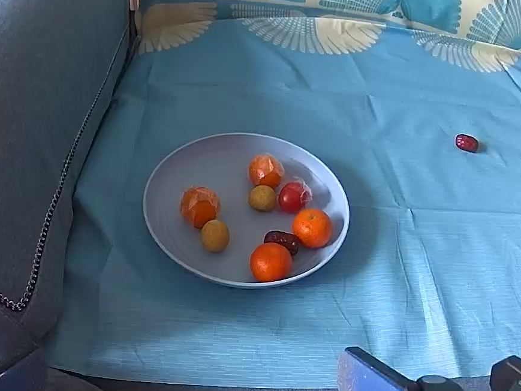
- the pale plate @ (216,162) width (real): 20 cm
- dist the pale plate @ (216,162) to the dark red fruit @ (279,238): 12 cm
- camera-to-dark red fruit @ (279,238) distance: 40 cm
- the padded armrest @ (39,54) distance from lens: 42 cm
